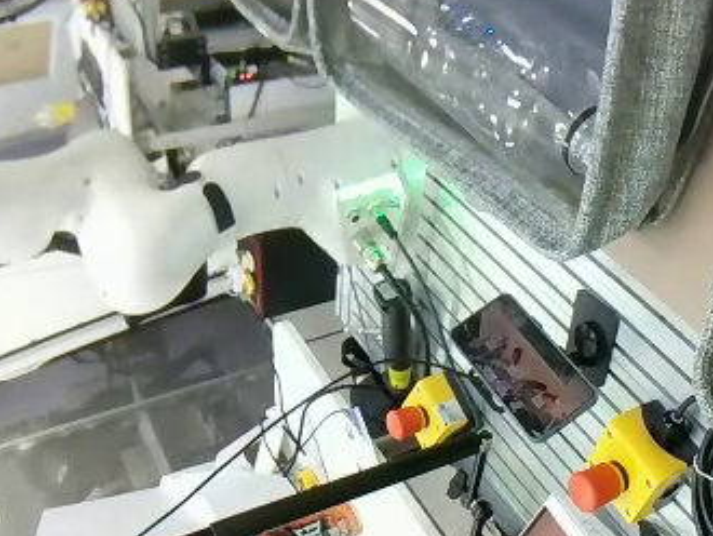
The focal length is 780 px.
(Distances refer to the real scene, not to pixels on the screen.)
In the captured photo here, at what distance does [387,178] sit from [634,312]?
1.261ft

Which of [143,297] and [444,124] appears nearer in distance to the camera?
[444,124]

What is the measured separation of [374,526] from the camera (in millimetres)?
1057

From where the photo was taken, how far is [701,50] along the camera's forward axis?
1.063 feet

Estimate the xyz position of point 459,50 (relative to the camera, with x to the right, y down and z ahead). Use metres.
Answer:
(0.071, -0.158, 0.551)

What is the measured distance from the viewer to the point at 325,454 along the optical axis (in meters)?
1.160

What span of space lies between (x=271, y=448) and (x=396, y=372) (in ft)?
1.443

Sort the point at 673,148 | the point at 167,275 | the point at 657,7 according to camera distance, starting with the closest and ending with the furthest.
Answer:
the point at 657,7, the point at 673,148, the point at 167,275

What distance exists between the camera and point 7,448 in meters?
3.375

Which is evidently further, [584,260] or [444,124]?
[584,260]

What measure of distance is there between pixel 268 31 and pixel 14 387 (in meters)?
3.405

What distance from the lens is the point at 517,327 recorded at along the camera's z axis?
0.706 meters

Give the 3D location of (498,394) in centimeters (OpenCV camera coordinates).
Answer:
(12.3, 11.0, 67.2)

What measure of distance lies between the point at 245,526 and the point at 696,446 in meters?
0.396

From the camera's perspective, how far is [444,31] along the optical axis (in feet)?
1.840

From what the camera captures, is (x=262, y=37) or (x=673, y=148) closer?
(x=673, y=148)

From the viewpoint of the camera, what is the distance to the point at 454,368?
95.4 centimetres

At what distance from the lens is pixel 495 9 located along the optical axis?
506 millimetres

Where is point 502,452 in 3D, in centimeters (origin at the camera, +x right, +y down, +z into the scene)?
(17.5, 22.2, 91.7)

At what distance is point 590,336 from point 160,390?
3.306 metres

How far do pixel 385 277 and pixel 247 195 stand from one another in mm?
209

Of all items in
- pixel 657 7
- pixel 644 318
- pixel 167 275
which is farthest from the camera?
pixel 167 275

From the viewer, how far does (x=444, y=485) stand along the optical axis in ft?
3.192
